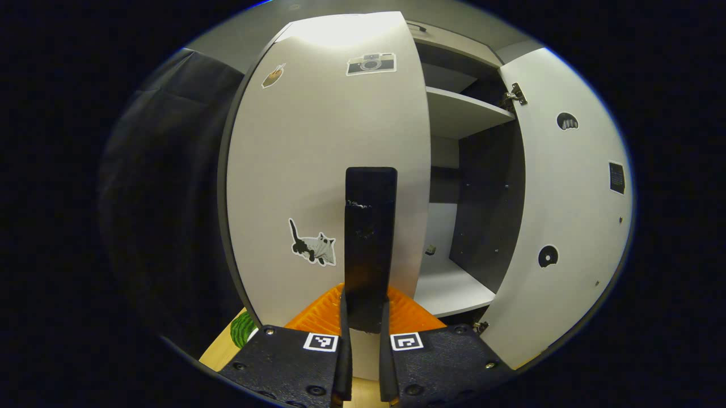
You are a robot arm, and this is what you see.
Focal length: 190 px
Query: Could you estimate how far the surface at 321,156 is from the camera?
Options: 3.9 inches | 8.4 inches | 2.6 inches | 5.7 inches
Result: 5.7 inches
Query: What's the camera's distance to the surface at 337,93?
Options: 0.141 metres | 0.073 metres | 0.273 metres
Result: 0.141 metres
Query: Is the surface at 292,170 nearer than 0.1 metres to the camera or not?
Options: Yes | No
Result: No
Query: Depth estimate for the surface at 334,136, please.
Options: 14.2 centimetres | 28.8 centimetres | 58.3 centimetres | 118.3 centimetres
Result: 14.2 centimetres
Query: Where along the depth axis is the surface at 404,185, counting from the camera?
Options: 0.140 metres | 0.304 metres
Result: 0.140 metres
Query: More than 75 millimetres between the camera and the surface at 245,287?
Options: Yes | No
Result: Yes
